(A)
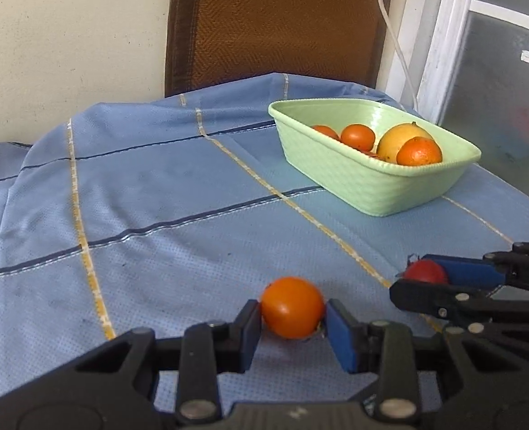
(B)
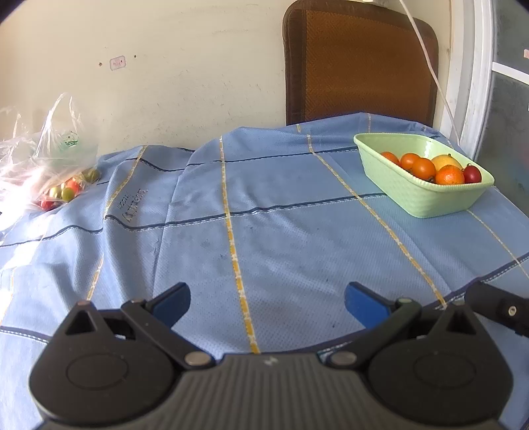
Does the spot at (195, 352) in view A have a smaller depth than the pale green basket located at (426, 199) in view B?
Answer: yes
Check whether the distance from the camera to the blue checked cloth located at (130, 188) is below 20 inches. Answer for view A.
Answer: yes
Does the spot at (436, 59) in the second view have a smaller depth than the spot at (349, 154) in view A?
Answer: no
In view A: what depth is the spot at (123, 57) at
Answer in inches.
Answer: 14.4 inches
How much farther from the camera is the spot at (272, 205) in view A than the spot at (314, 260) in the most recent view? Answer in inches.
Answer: 2.0 inches
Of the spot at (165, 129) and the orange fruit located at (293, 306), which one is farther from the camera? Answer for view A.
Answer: the spot at (165, 129)
